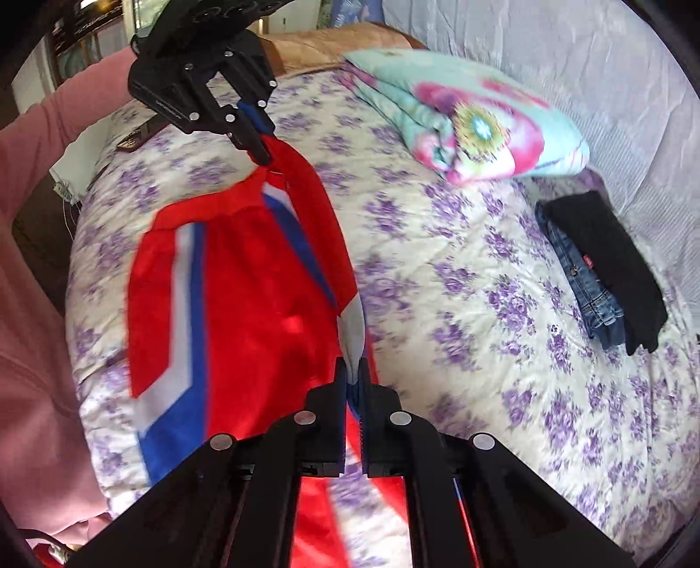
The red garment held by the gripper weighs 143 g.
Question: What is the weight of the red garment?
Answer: 143 g

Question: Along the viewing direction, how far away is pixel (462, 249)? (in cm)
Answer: 32.7 cm.

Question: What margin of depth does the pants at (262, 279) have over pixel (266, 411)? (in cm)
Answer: 4.1 cm.

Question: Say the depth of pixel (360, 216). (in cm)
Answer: 31.0 cm.

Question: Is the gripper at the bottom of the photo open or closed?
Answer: The gripper is closed, pinching the garment between its fingertips.

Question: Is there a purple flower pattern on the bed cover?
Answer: Yes, there is.

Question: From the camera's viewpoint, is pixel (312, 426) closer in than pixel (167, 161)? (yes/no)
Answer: Yes.

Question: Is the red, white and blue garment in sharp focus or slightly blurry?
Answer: Slightly blurry

